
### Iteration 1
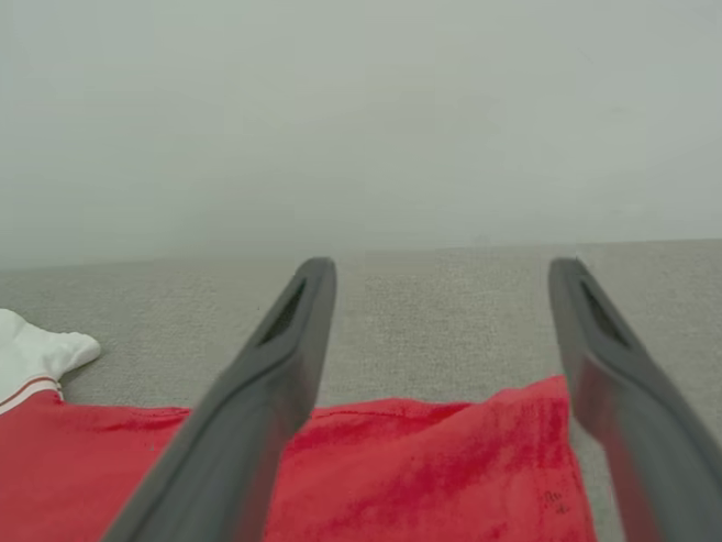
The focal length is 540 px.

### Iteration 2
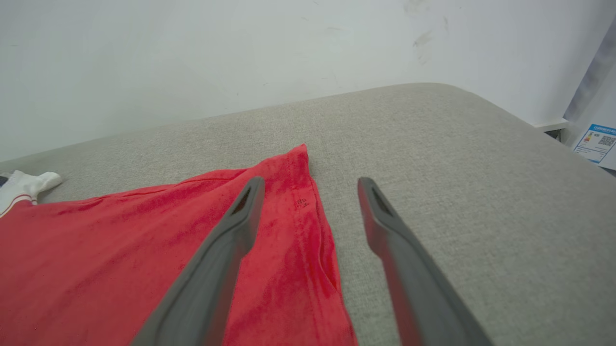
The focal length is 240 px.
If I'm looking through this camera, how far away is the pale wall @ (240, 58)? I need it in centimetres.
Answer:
approx. 50.7 centimetres
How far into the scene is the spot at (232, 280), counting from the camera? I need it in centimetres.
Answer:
approx. 7.1 centimetres
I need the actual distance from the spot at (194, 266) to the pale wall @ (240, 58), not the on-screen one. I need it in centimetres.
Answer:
approx. 52.9 centimetres
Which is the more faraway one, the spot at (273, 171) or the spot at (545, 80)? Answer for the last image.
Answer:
the spot at (545, 80)
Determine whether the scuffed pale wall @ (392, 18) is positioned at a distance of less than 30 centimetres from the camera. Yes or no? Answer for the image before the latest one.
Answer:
no
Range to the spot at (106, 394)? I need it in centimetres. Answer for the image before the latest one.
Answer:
approx. 34.0 centimetres
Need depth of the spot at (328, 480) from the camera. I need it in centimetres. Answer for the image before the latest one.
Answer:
approx. 24.7 centimetres
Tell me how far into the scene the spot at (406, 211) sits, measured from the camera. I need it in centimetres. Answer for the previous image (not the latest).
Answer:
approx. 64.3 centimetres
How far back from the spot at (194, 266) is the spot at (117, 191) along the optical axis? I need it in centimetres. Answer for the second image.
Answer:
approx. 17.2 centimetres
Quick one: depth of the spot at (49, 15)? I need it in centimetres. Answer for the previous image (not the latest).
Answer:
approx. 60.9 centimetres
